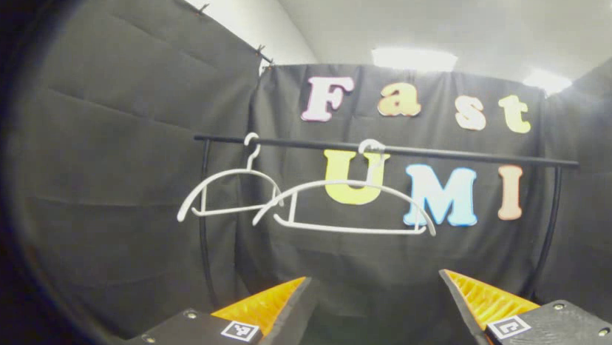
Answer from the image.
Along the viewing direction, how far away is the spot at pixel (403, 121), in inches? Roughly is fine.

I'd estimate 45 in.

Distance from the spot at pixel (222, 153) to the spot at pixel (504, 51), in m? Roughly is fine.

That's roughly 3.46 m.

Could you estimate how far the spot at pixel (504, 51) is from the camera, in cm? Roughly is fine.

Close to 186 cm.

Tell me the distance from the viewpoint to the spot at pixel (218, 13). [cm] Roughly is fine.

119 cm.

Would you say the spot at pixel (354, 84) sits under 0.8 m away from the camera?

no

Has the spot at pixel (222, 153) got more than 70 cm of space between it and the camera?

yes

